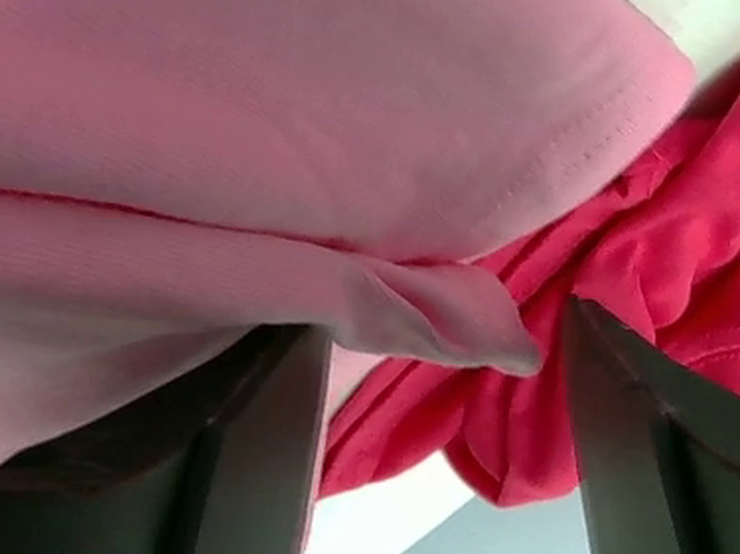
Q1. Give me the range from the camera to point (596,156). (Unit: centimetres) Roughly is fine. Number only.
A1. 13

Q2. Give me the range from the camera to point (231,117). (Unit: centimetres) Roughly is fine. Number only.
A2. 10

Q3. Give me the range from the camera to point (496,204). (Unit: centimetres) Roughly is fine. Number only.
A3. 13

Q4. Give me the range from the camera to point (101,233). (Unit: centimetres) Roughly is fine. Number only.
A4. 10

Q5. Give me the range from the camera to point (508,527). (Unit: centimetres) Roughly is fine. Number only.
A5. 46

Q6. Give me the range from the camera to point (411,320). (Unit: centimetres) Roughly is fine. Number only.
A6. 13

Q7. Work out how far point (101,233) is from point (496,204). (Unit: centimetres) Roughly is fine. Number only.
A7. 6

